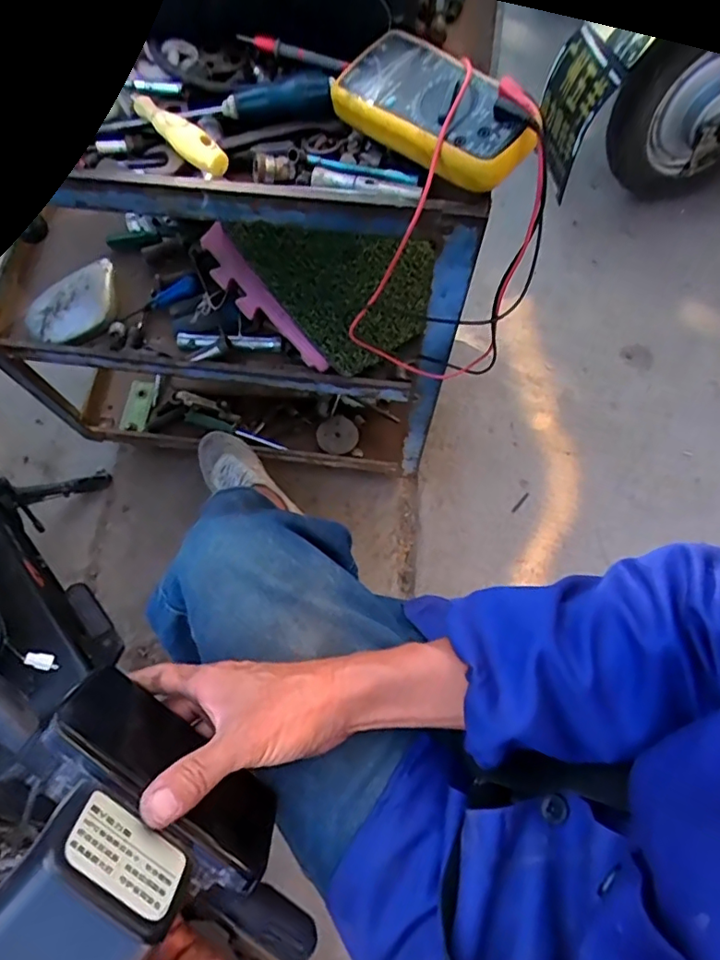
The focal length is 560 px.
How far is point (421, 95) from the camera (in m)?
0.429
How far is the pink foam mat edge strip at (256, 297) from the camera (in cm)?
74.3
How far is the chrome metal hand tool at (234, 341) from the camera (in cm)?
75.6
